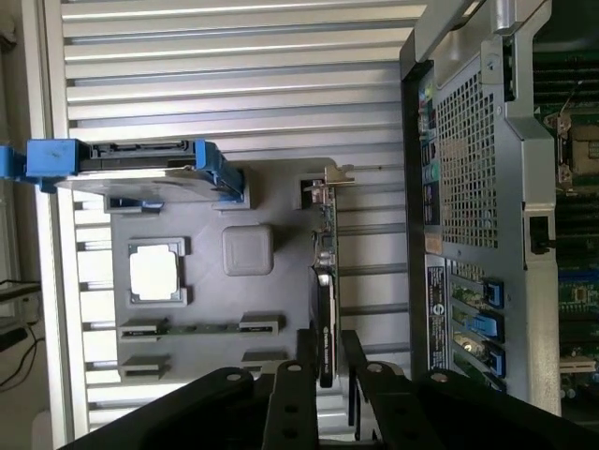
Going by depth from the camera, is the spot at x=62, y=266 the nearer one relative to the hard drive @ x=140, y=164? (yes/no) no
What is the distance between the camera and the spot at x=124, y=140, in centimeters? 36 cm
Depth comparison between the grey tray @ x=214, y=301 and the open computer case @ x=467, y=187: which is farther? the grey tray
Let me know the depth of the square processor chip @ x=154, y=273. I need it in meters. 0.34 m
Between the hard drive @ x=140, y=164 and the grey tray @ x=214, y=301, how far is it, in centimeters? 18 cm
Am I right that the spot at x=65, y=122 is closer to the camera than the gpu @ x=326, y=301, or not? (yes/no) no
